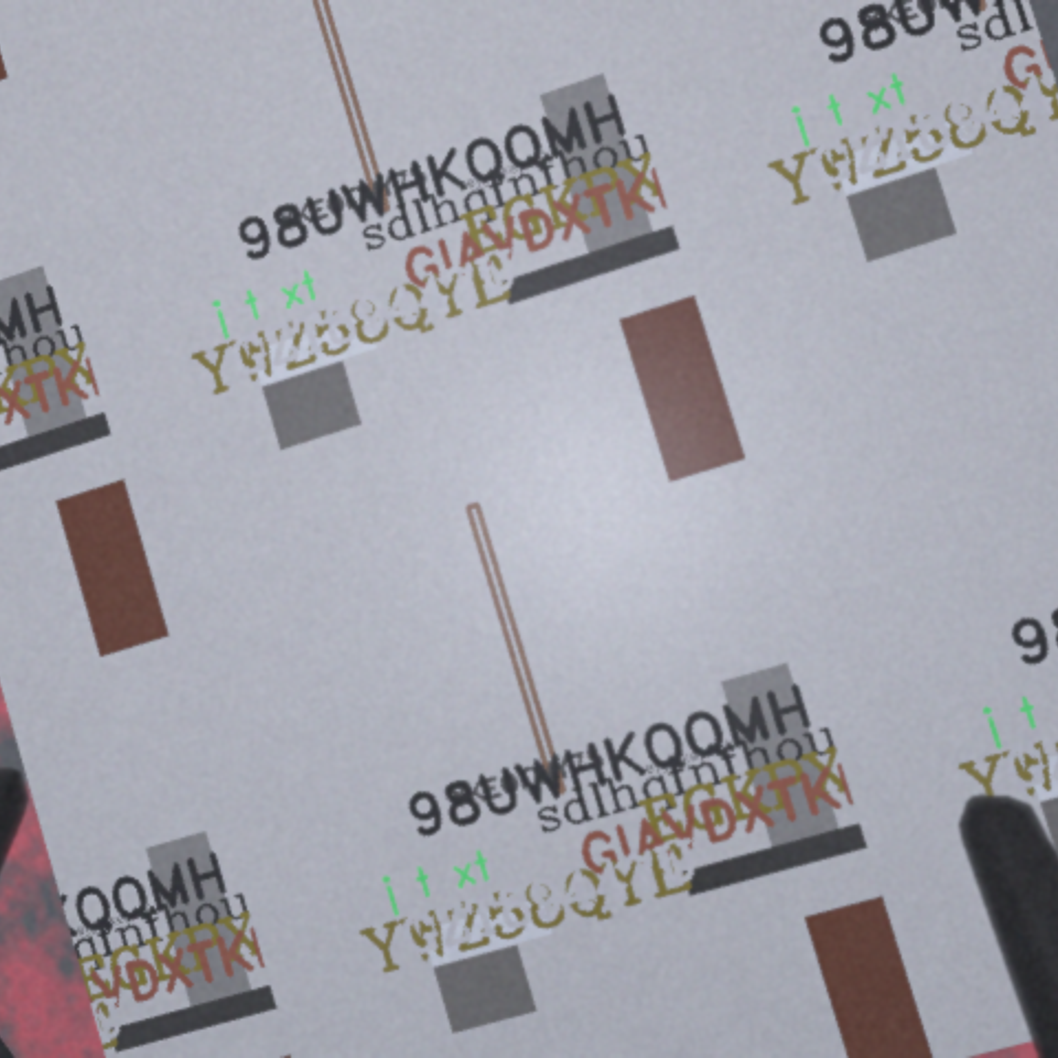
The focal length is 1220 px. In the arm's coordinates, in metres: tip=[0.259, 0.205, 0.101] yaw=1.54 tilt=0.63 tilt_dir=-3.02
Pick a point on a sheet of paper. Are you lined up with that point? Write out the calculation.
Sheet of paper: at (563, 516)
Where the gripper would land, going straight down: (553, 695)
Offset right in the picture ≈ 0.000 m
Offset up in the picture ≈ 0.032 m
Picture right, in the arm's axes = (cos(yaw), sin(yaw)) = (cos(1.54), sin(1.54)) = (0.031, 1.000)
Picture up, in the arm's axes = (-sin(yaw), cos(yaw)) = (-1.000, 0.031)
Move = offset right × picture right + offset up × picture up = 0.000 × (0.031, 1.000) + 0.032 × (-1.000, 0.031) = (-0.032, 0.001) m
New position = tip + move = (0.259, 0.205) + (-0.032, 0.001) = (0.227, 0.206) m
Distance to move = √((-0.032)² + 0.001²) = 0.032 m
Lined up (within 0.02 m)? 0.032 ≥ 0.02, so no
